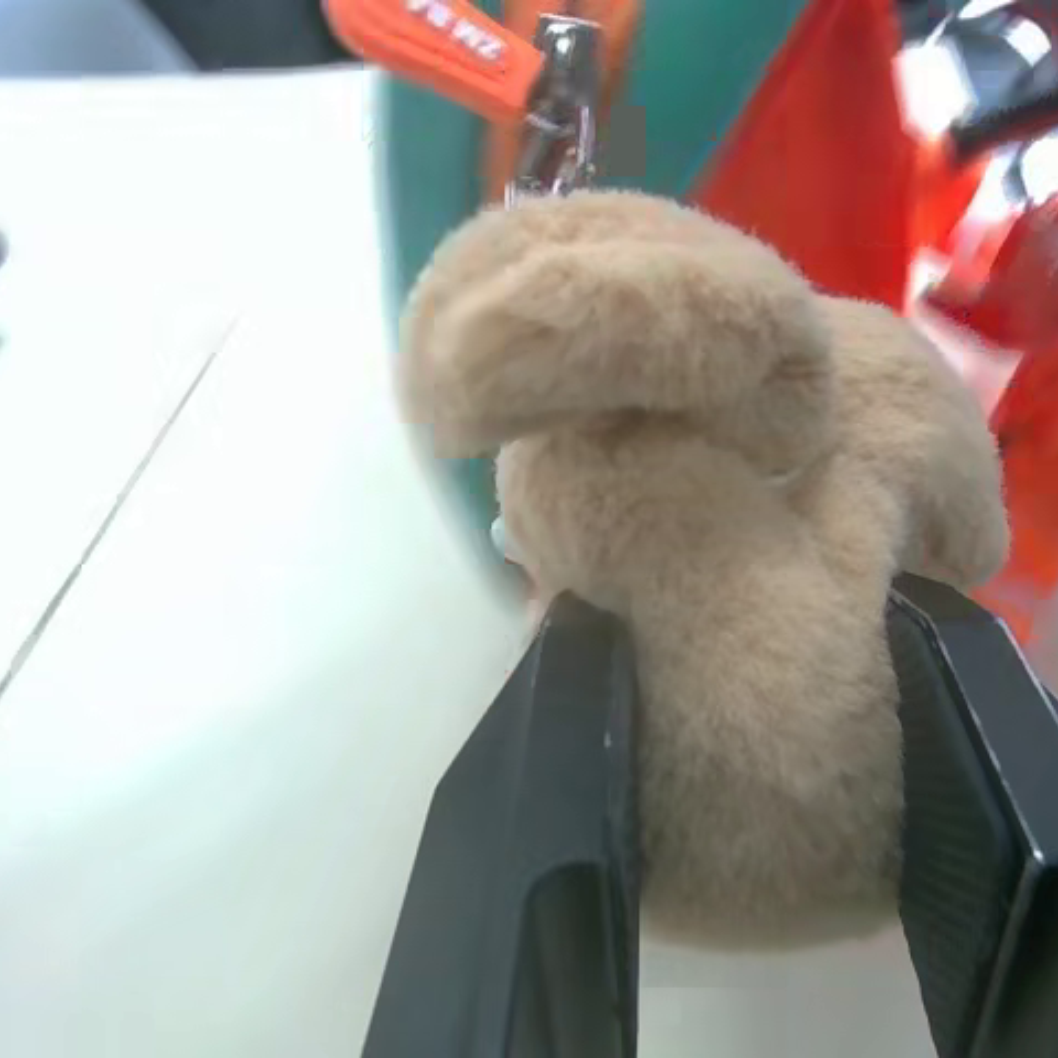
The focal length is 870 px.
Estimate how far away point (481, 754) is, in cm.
6.6
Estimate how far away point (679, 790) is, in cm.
7.3
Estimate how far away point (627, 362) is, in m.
0.072
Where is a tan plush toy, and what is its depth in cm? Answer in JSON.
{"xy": [713, 574], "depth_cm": 7.7}
